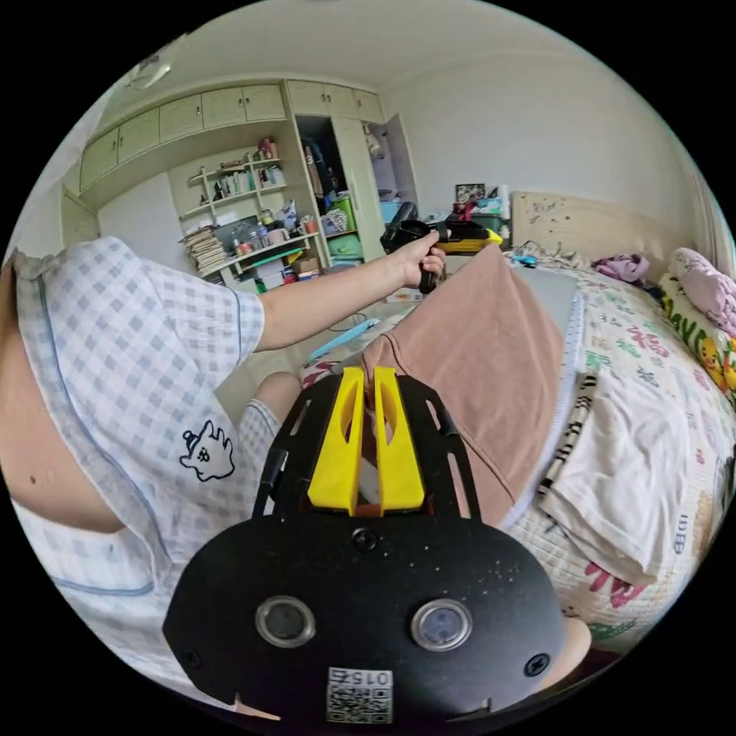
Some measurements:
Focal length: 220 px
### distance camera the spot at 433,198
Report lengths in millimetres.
2305 mm

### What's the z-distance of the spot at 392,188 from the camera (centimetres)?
256.4 cm

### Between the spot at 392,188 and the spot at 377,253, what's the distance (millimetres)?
1132 mm

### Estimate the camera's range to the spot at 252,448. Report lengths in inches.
17.8 in

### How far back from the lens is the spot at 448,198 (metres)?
2.179 m

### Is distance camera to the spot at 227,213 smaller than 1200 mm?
No

